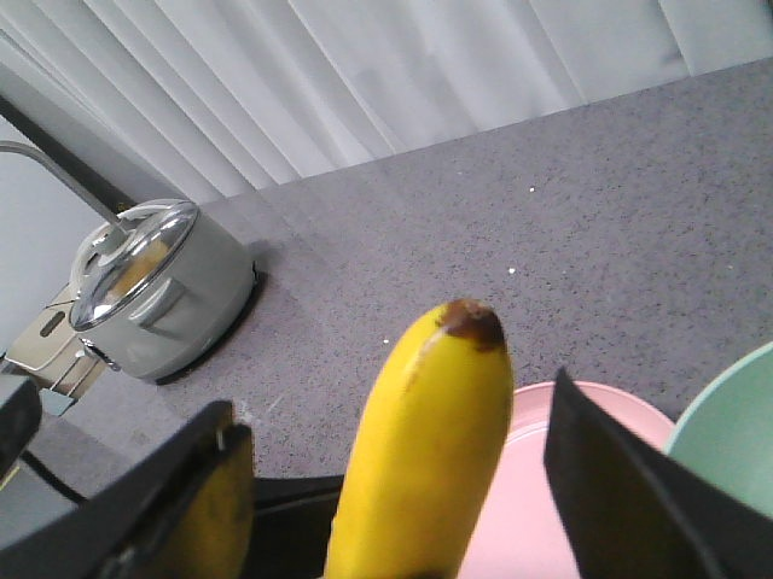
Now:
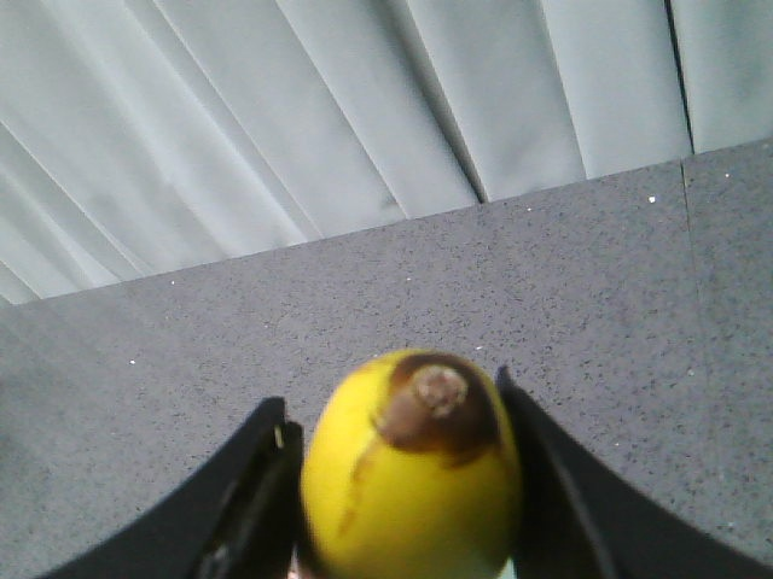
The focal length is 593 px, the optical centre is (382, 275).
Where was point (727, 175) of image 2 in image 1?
out of view
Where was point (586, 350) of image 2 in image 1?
out of view
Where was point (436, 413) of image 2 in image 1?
moved
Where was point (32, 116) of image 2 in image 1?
out of view
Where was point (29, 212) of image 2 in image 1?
[300, 92]
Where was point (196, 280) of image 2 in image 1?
[448, 153]
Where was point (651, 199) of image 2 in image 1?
out of view
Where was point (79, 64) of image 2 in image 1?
out of view
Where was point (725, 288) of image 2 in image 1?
out of view
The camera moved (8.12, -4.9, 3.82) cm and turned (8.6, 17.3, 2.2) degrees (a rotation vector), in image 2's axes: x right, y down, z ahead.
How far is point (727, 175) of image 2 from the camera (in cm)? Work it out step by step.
Match in image 1: out of view, so can't triangulate
Depth ≈ 48.6 cm
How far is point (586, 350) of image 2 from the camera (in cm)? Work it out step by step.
Match in image 1: out of view, so can't triangulate
Depth ≈ 42.0 cm
